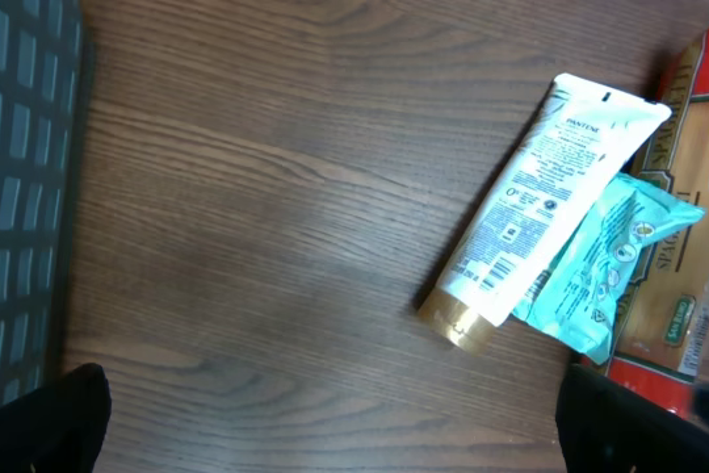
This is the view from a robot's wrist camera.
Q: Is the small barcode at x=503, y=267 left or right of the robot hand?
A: Right
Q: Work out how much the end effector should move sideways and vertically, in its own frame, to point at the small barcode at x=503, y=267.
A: Right: 0.114 m; down: 0.064 m
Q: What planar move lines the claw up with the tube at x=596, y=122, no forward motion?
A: Right: 0.184 m; up: 0.016 m
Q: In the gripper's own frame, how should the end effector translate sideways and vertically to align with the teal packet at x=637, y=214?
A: Right: 0.205 m; down: 0.037 m
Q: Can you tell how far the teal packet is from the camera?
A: 0.278 m
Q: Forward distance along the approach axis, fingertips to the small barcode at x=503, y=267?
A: 0.165 m
